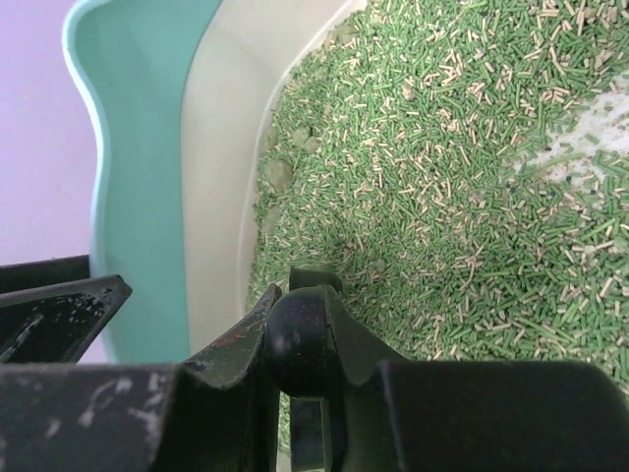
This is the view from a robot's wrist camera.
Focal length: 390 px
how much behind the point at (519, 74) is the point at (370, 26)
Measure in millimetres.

~75 mm

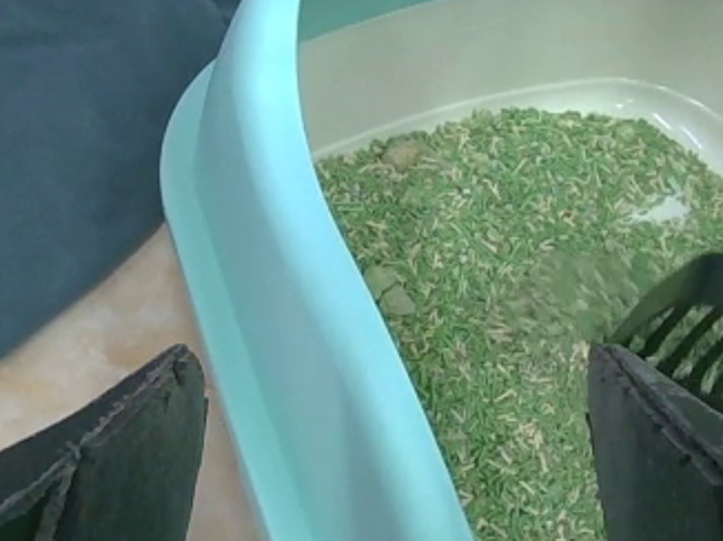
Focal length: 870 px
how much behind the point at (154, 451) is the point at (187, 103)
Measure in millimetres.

~218 mm

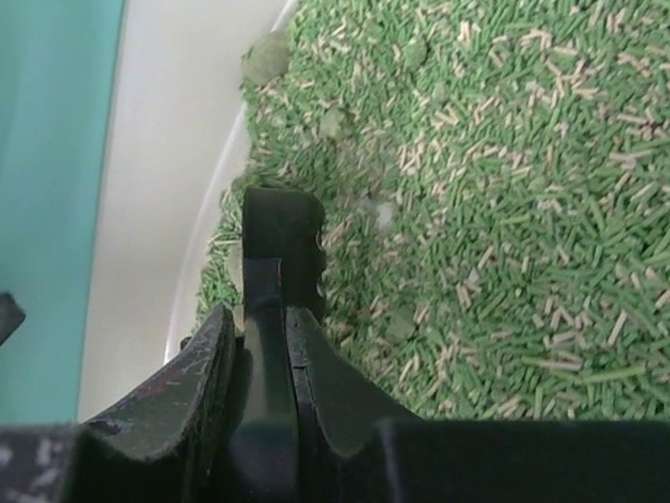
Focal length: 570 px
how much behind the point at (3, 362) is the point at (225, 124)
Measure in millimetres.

~62 mm

